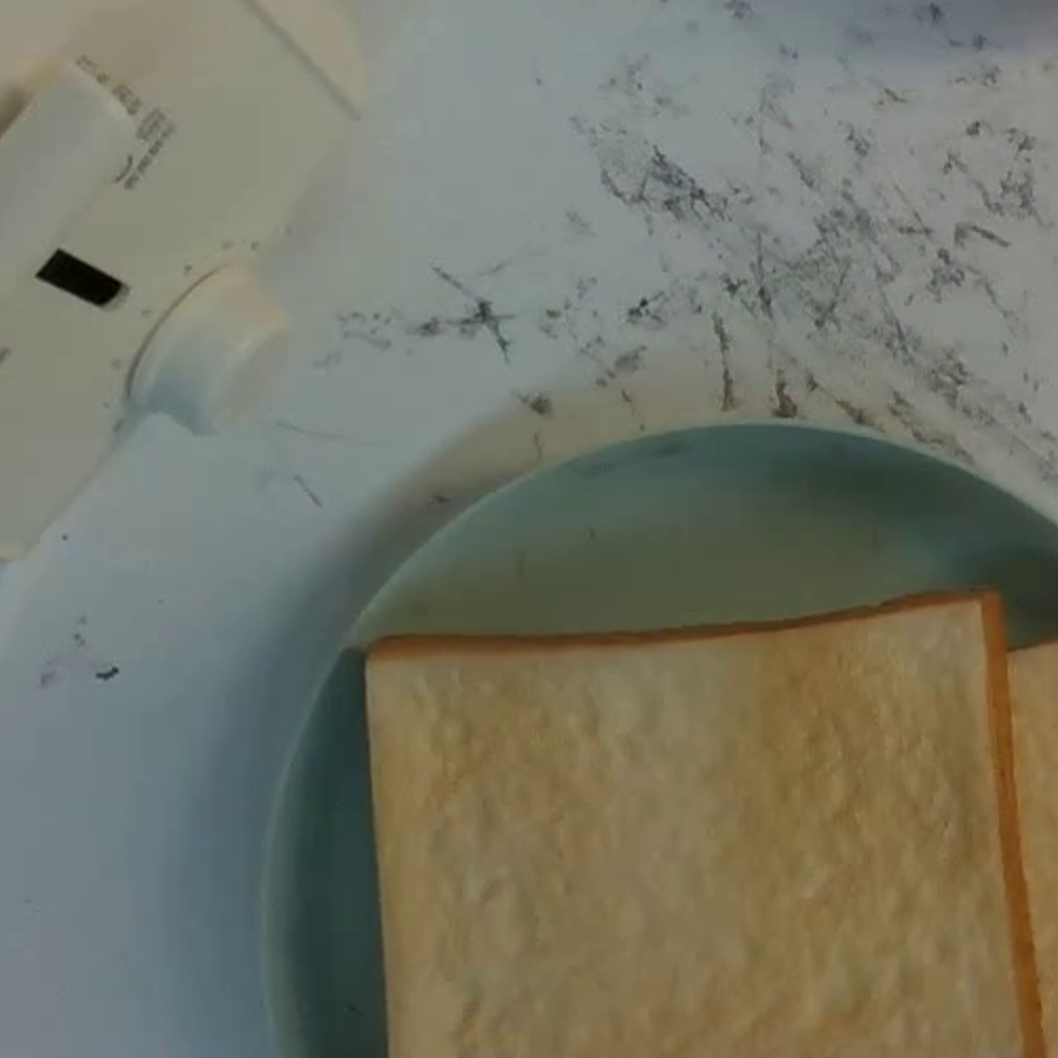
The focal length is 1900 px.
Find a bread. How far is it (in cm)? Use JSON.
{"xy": [697, 854], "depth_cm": 32.5}
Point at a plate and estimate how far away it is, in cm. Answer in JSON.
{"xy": [725, 522], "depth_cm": 37.1}
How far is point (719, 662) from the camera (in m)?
0.328
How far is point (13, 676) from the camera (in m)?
0.376
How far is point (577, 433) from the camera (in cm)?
39.8
